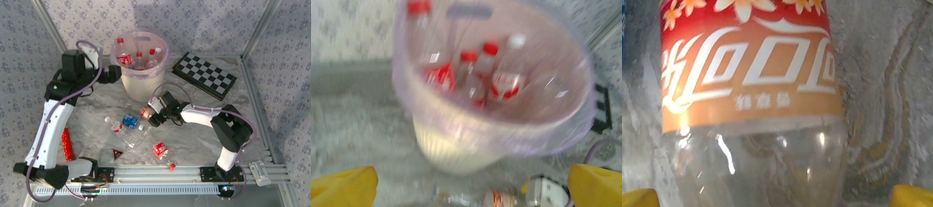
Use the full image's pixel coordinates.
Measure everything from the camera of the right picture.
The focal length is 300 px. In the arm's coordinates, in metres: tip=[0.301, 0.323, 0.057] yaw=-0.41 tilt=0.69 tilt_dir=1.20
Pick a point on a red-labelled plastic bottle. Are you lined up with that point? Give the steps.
Red-labelled plastic bottle: at (748, 49)
Going straight down, the gripper lands at: (778, 191)
Error right in the picture ~ -0.005 m
Error up in the picture ~ 0.042 m
Picture right, in the arm's axes = (cos(yaw), sin(yaw)) = (cos(-0.41), sin(-0.41)) = (0.917, -0.399)
Picture up, in the arm's axes = (-sin(yaw), cos(yaw)) = (0.399, 0.917)
Move = error right * picture right + error up * picture up = -0.005 * (0.917, -0.399) + 0.042 * (0.399, 0.917) = (0.012, 0.041) m
Goal = tip + move = (0.301, 0.323) + (0.012, 0.041) = (0.313, 0.364) m
Length of the move = sqrt(0.012**2 + 0.041**2) = 0.043 m
Lined up (within 0.02 m)? 0.043 >= 0.02, so no
